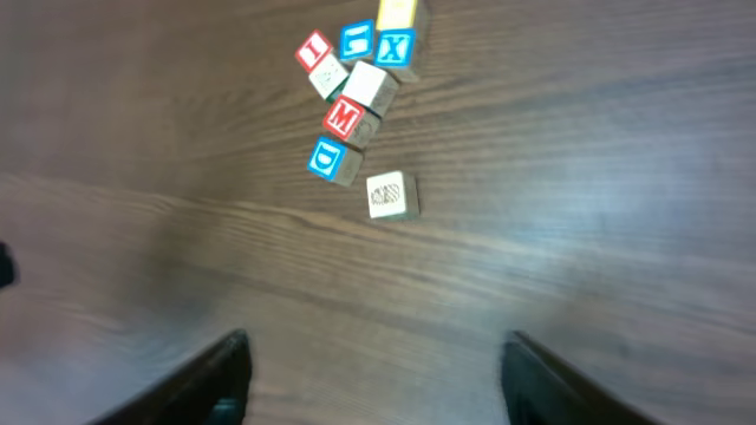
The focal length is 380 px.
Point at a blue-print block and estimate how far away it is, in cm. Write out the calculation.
Pixel: (327, 158)
Edges: (313, 151), (358, 172)
Size in the image = √((358 - 313)² + (172 - 151)²) = 50 px
True size ≈ 4.2 cm
Distance from the camera = focal length × true size / size in the image = 380 × 4.2 / 50 = 31.9 cm
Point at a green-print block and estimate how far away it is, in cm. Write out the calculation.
Pixel: (392, 194)
Edges: (368, 197), (418, 193)
Size in the image = √((418 - 368)² + (197 - 193)²) = 50 px
True size ≈ 3.9 cm
Distance from the camera = focal length × true size / size in the image = 380 × 3.9 / 50 = 29.6 cm
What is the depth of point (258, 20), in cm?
41.8
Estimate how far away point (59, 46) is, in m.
0.640
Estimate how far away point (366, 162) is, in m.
0.332
